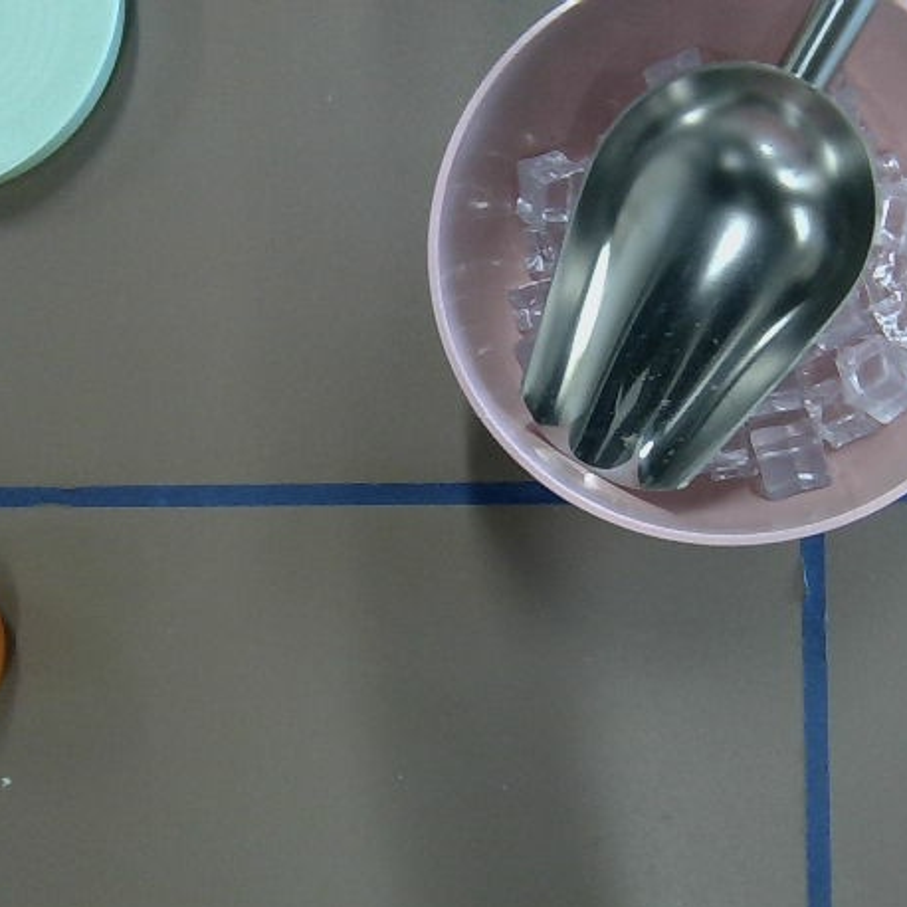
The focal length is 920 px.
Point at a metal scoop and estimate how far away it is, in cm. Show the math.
Location: (723, 228)
Endpoints: (635, 476), (779, 67)
Size in the image = √((779 - 635)² + (476 - 67)²) = 434 px
Physical size ≈ 14.4 cm
Depth = focal length · physical size / size in the image = 920 · 14.4 / 434 = 30.5 cm
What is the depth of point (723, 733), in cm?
39.1
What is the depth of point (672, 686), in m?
0.395
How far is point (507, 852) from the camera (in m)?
0.399
